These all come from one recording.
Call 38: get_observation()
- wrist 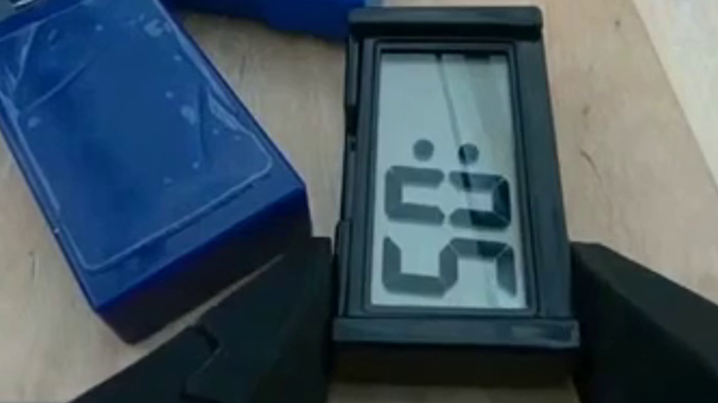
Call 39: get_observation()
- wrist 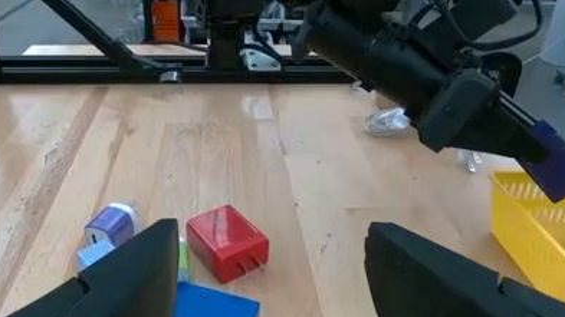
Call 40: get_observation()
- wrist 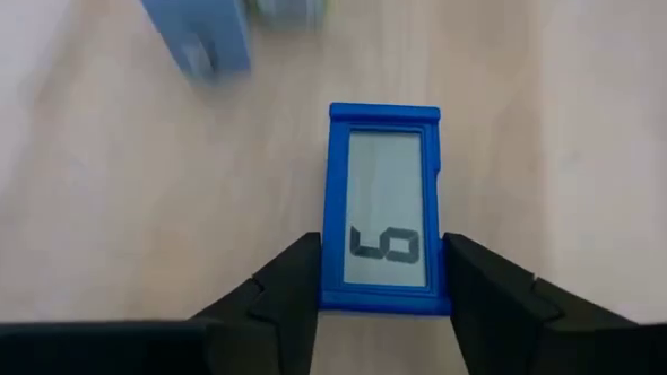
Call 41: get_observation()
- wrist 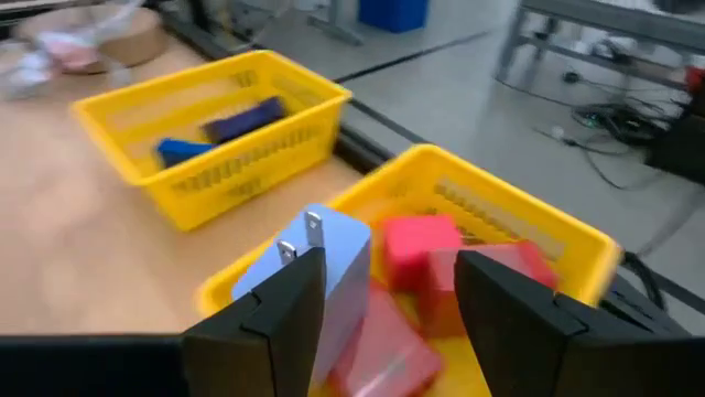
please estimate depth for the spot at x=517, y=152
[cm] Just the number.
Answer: 184.4
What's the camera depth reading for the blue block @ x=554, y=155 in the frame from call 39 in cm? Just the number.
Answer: 38.2
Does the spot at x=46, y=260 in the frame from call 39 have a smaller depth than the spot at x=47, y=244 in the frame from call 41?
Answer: No
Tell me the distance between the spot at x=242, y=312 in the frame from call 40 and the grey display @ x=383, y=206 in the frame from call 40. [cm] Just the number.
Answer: 5.2
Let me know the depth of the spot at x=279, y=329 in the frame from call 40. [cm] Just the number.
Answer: 6.1
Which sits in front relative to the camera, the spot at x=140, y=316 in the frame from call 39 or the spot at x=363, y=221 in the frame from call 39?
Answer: spot at x=140, y=316 in the frame from call 39
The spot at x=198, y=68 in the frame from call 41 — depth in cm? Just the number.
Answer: 28.0
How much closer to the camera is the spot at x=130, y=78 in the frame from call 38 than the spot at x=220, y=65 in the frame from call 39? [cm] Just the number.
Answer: 58.2
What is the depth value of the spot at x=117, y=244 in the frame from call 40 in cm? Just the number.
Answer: 13.1
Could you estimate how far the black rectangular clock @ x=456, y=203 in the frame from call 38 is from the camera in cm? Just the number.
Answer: 10.9
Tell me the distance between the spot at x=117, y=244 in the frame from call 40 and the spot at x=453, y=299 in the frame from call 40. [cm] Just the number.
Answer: 11.4
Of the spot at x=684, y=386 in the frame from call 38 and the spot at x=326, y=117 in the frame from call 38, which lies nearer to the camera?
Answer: spot at x=684, y=386 in the frame from call 38
